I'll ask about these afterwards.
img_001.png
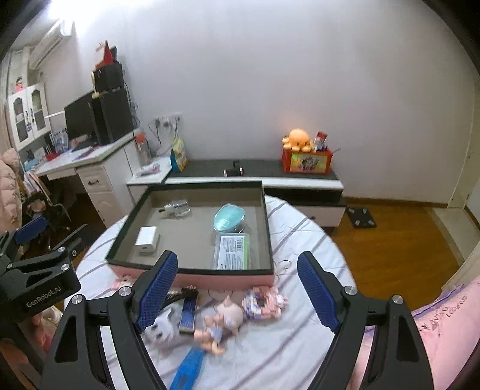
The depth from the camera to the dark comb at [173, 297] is 22.6 cm.
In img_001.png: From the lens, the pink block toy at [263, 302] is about 23.1 cm away.
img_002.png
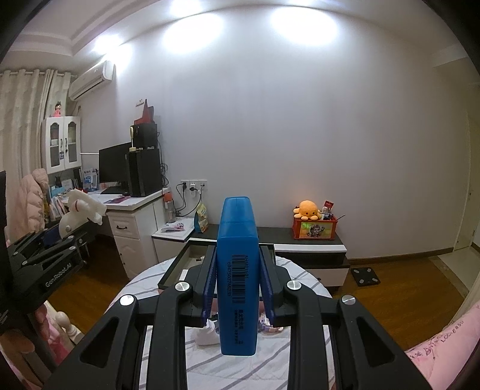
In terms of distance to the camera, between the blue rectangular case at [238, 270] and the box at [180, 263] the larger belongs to the box.
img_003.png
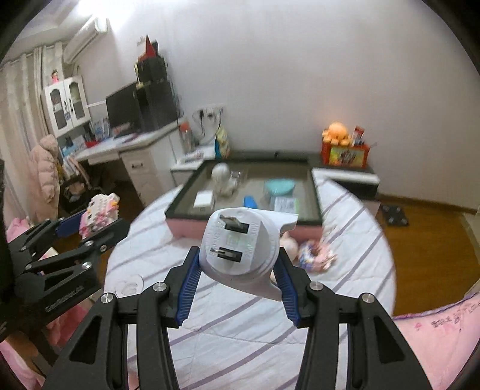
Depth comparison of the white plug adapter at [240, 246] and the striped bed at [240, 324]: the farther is the striped bed.
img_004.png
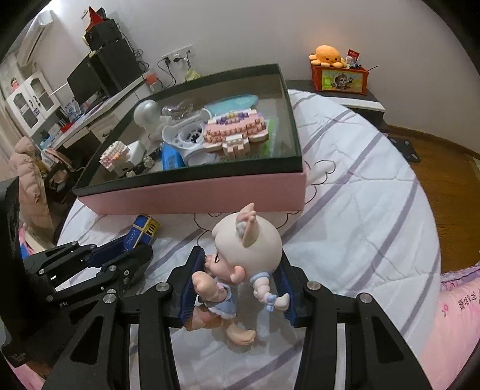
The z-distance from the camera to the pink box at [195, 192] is 14.2 cm.
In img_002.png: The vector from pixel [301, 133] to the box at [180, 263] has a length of 125.5 cm.
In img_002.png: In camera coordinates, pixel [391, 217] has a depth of 130.9 cm.
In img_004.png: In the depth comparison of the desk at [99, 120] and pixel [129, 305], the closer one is pixel [129, 305].
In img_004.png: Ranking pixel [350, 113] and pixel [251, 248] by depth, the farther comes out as pixel [350, 113].
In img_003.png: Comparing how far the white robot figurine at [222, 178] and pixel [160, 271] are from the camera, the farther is the white robot figurine at [222, 178].
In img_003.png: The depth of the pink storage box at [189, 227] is 32.9 cm.
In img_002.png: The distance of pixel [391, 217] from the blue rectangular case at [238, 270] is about 192.3 cm.
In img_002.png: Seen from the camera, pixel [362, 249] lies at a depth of 145.4 cm.
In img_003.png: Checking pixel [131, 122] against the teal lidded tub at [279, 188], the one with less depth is the teal lidded tub at [279, 188].
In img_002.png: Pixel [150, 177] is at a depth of 138.0 cm.
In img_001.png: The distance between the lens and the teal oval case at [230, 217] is 35.2 cm.
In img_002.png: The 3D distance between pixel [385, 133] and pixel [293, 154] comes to 91.1 cm.
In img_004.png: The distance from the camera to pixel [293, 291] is 7.4 cm.
